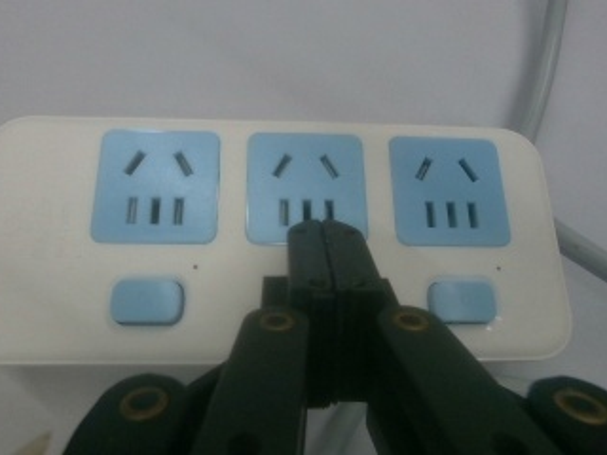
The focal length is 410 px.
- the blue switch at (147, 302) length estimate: 1.8cm
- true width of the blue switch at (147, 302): 1.1cm
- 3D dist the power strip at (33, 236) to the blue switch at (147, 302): 3.7cm
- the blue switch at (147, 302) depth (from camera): 10.5cm
